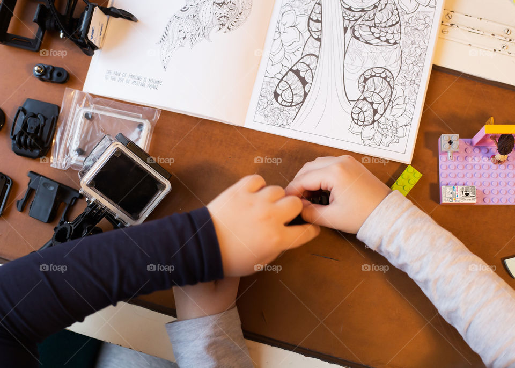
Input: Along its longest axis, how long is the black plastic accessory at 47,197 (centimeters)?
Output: 5.6 centimeters.
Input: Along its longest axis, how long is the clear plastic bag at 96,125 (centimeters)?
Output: 10.0 centimeters.
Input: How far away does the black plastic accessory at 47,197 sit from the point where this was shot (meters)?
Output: 0.374 meters.
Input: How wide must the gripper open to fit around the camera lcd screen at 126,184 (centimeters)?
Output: 4.9 centimeters.
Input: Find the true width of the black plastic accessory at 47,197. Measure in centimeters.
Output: 3.9 centimeters.
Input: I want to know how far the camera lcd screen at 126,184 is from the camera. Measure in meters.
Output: 0.354 meters.
